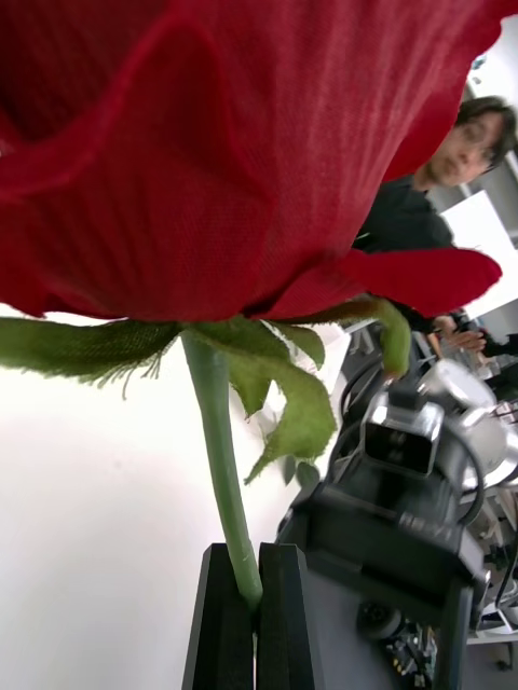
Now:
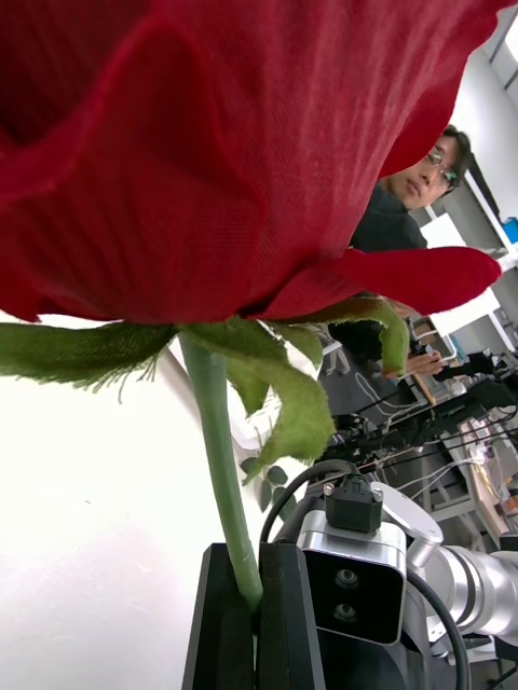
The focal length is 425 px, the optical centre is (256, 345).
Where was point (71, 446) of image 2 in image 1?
[102, 412]
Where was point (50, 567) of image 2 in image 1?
[81, 528]
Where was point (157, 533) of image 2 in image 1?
[183, 500]
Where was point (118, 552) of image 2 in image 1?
[146, 517]
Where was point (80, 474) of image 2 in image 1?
[110, 440]
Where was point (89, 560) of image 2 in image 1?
[118, 523]
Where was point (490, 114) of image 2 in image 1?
out of view
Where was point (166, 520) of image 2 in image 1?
[193, 488]
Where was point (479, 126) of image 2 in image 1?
out of view
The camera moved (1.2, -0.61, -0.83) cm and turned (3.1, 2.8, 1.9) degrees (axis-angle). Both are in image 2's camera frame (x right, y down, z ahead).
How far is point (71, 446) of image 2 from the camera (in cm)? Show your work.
Match in image 1: (102, 412)
Lens distortion: small
Without the rotation = (102, 412) rotated by (-3.1, -2.8, -1.9) degrees = (79, 443)
Parallax in x = 79 - 71 = 8 px, too small to triangulate
Estimated depth ≈ 44.5 cm
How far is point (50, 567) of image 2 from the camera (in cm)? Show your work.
Match in image 1: (81, 528)
Lens distortion: small
Without the rotation = (81, 528) rotated by (-3.1, -2.8, -1.9) degrees = (58, 567)
Parallax in x = 58 - 50 = 8 px, too small to triangulate
Estimated depth ≈ 36.9 cm
